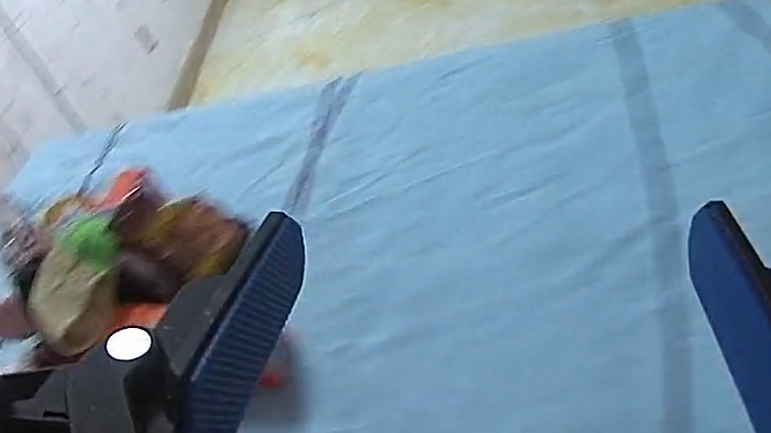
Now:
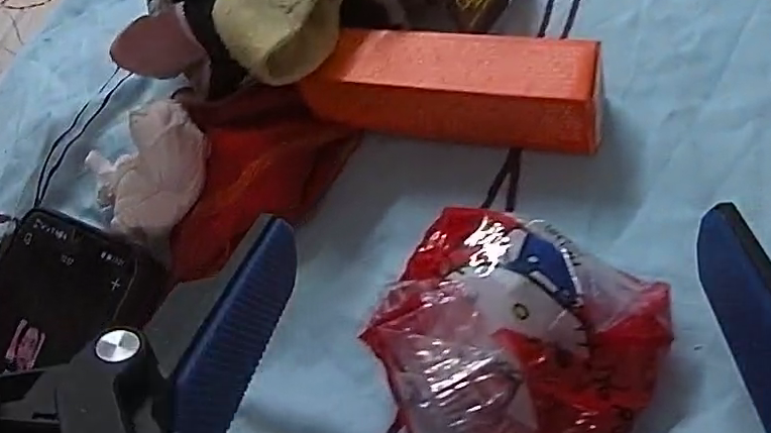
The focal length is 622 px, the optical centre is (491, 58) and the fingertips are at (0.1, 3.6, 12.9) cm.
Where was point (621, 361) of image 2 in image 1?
out of view
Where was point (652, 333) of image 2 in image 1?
out of view
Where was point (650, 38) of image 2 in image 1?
[330, 288]
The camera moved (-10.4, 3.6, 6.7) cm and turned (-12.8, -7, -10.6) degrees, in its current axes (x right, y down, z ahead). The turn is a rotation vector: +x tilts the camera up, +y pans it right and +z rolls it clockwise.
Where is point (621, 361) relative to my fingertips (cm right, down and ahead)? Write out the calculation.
Same point in image 1: out of view, so can't triangulate
Estimated depth ~ 11.2 cm
Right of the camera ~ 2.6 cm
Down from the camera ~ 6.1 cm
From the fingertips = (right, down, depth) - fingertips = (2.6, 6.1, 11.2) - (0.1, 3.6, 12.9) = (2.5, 2.5, -1.7) cm
Between the fingers? no
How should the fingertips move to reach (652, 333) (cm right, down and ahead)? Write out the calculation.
Same point in image 1: out of view, so can't triangulate
Estimated depth ~ 11.5 cm
Right of the camera ~ 3.3 cm
Down from the camera ~ 5.6 cm
From the fingertips = (right, down, depth) - fingertips = (3.3, 5.6, 11.5) - (0.1, 3.6, 12.9) = (3.2, 2.0, -1.4) cm
Between the fingers? maybe
